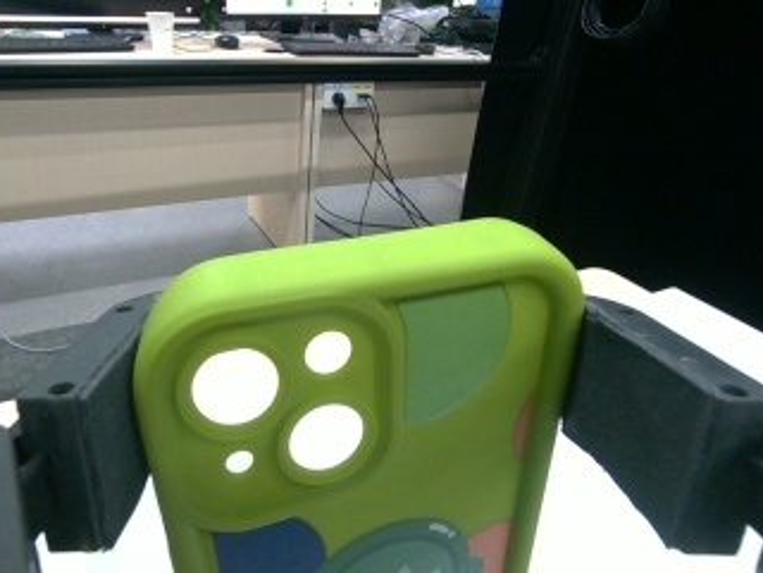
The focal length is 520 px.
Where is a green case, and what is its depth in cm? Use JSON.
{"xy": [354, 364], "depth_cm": 8.1}
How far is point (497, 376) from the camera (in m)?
0.087
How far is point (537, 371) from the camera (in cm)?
8.9
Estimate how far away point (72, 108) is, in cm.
135.1
